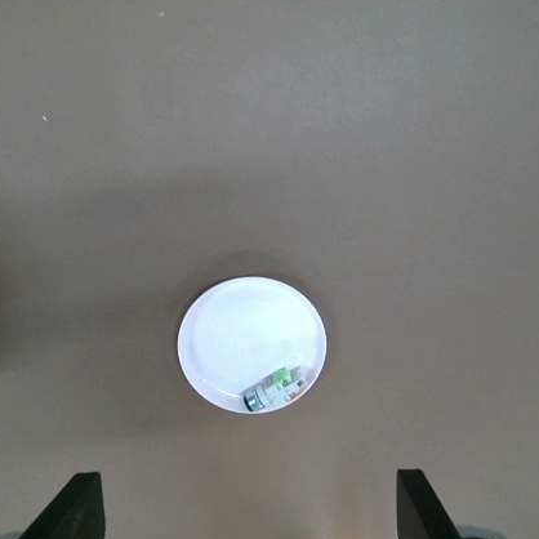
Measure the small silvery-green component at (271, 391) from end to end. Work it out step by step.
Actual size ≈ 8.2 cm
Edge pixels: (245, 405), (303, 376)
Size in pixels = √((303 - 245)² + (405 - 376)²) = 65 px
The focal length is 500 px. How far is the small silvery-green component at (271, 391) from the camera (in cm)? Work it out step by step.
Depth = focal length · actual size / size in pixels = 500 · 8.2 / 65 = 63.1 cm
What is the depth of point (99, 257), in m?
0.590
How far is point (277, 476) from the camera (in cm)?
70.3
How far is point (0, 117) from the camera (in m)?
0.535
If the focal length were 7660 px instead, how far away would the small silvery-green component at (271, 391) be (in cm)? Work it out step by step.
Depth = focal length · actual size / size in pixels = 7660 · 8.2 / 65 = 966.3 cm
